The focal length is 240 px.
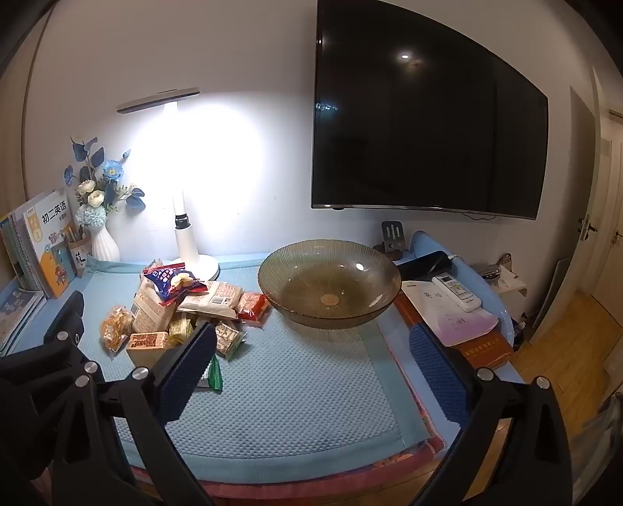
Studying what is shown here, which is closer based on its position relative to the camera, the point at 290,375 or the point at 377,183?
the point at 290,375

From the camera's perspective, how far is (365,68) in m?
0.384

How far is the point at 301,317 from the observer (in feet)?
1.139

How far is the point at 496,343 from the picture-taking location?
1.056ft

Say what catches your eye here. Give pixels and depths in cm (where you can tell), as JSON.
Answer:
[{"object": "tan cake pack", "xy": [146, 344], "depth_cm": 28.0}, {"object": "remote", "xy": [455, 292], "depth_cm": 43.7}, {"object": "blue mat", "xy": [296, 389], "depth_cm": 30.1}, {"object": "lit white desk lamp", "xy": [189, 241], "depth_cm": 52.7}, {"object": "dark TV", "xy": [424, 116], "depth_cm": 44.7}, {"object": "empty brownish glass bowl", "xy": [329, 284]}]

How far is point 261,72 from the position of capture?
0.444 metres

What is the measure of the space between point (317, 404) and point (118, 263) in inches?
24.89

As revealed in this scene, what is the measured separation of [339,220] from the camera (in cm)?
66.5

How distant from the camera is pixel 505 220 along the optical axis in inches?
30.78

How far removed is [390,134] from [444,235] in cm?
45.0

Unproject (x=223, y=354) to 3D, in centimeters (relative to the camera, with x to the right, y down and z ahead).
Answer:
(-14.2, 15.8, 34.7)

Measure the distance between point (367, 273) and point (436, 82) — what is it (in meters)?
0.498

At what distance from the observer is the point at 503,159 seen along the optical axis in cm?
52.1

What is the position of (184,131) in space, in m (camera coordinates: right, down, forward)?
(-0.314, -0.309, 0.476)

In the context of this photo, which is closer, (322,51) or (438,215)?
(322,51)

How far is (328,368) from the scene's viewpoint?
13.12 inches

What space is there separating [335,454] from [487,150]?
77.6cm

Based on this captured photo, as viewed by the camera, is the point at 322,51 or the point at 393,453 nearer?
the point at 393,453
